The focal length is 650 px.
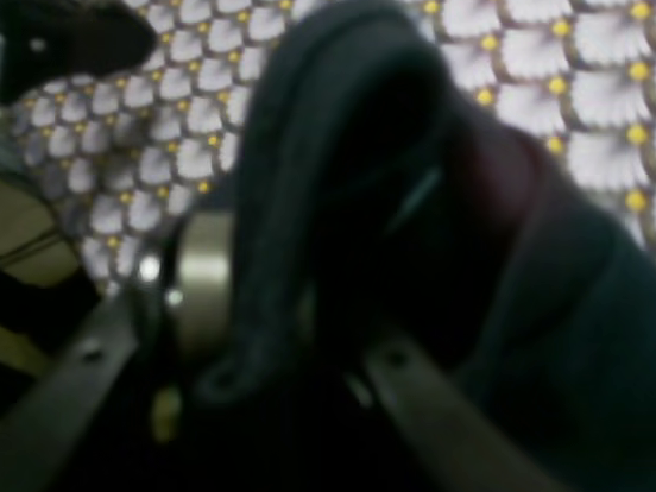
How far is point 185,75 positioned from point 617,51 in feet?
0.706

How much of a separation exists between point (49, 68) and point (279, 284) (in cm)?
25.5

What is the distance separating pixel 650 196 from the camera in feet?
0.815

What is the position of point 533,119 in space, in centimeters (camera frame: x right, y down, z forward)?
(8.0, -5.0, 27.7)

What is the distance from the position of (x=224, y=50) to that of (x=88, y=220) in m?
0.121

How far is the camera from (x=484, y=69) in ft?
0.966

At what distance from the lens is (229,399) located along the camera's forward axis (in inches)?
3.48

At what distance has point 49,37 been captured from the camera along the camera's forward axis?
0.292 m

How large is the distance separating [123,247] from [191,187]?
51 mm

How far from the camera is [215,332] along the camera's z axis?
0.092 metres

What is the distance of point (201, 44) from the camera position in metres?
0.374

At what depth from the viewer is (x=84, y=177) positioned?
0.374 metres

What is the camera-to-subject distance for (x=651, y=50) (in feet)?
0.882

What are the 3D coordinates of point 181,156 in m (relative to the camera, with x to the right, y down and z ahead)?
(-0.080, -0.048, 0.350)

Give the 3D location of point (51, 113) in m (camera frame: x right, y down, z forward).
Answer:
(-0.179, -0.085, 0.409)

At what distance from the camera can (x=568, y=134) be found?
26.9 cm
